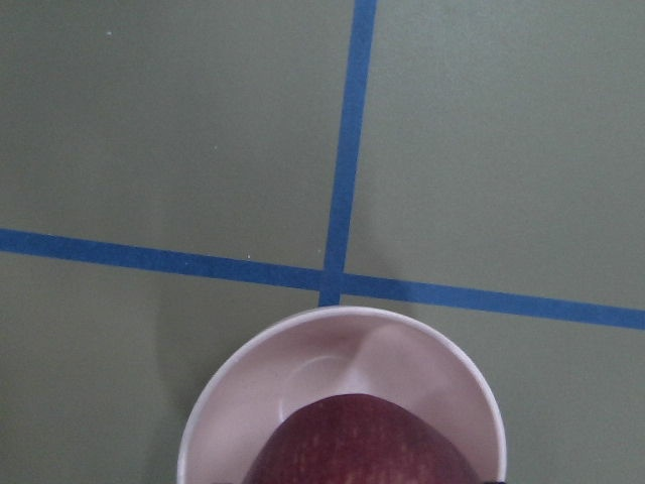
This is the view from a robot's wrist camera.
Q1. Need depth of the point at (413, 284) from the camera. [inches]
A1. Approximately 9.0 in.

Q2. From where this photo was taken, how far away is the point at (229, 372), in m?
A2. Approximately 0.181 m.

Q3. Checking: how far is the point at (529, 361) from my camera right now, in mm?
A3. Approximately 237 mm.

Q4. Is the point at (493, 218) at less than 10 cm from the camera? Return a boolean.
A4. False

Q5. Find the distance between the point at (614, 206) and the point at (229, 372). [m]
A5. Approximately 0.202 m.

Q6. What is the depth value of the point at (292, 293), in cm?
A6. Approximately 22.2 cm.

